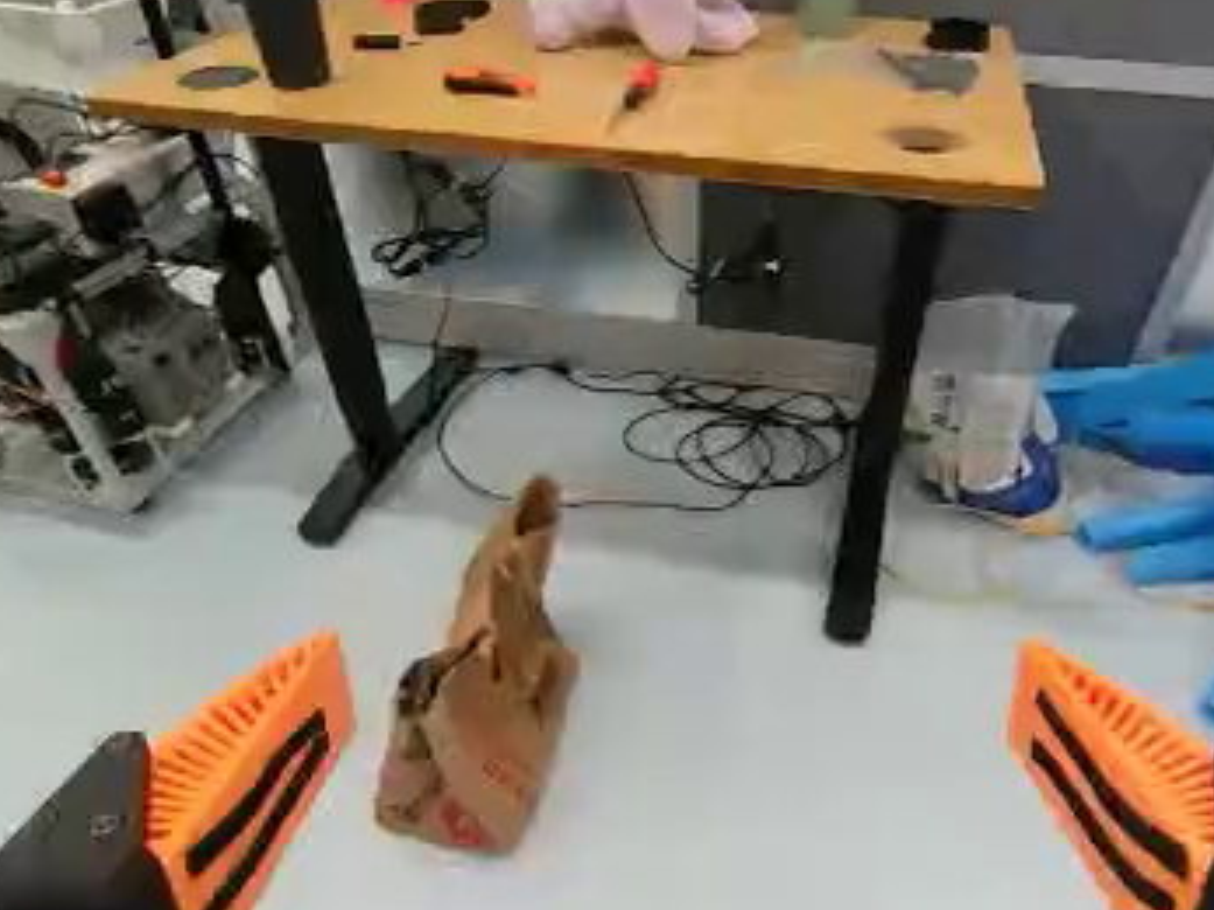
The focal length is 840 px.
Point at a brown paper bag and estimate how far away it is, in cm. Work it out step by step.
Location: (488, 698)
Opposite edges: (442, 840), (544, 480)
Span in pixels = √((544 − 442)² + (840 − 480)²) = 374 px
Real span ≈ 44.7 cm
Distance = focal length × real span ÷ span in pixels = 840 × 44.7 ÷ 374 = 100.4 cm
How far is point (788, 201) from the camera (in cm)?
144.1
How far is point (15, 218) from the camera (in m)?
1.21
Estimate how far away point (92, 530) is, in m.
1.41
